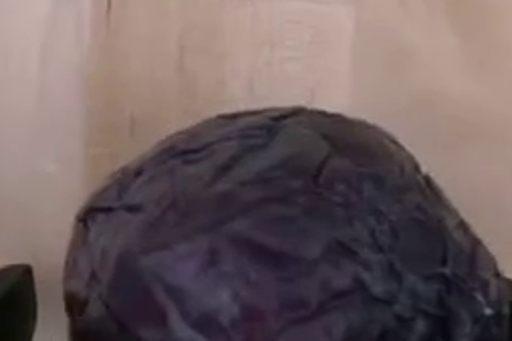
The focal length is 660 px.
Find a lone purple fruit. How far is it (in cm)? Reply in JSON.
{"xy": [285, 323], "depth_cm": 7.0}
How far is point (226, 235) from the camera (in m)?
0.072
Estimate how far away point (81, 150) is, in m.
0.112
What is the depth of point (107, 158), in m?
0.112
